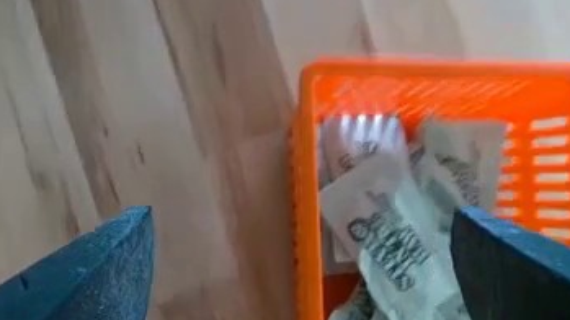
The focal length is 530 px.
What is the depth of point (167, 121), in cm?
21.1
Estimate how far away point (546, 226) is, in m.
0.211
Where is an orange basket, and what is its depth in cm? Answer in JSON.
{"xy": [525, 93], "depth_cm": 20.5}
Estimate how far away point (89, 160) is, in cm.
20.3
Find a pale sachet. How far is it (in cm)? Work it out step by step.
Pixel: (379, 216)
Opposite edges: (353, 170), (427, 295)
Apparent size = √((427 − 353)² + (295 − 170)²) = 145 px
True size ≈ 5.4 cm
Depth = focal length × true size / apparent size = 530 × 5.4 / 145 = 19.7 cm
